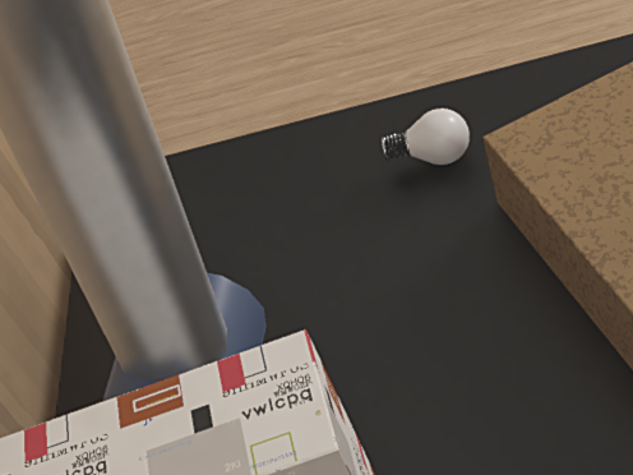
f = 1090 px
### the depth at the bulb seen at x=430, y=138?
Roughly 713 mm from the viewpoint.

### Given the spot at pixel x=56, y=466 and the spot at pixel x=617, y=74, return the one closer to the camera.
The nearer one is the spot at pixel x=56, y=466.

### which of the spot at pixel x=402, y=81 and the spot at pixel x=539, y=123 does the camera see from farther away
The spot at pixel x=402, y=81 is further.

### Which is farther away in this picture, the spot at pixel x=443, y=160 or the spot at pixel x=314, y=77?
It would be the spot at pixel x=314, y=77.

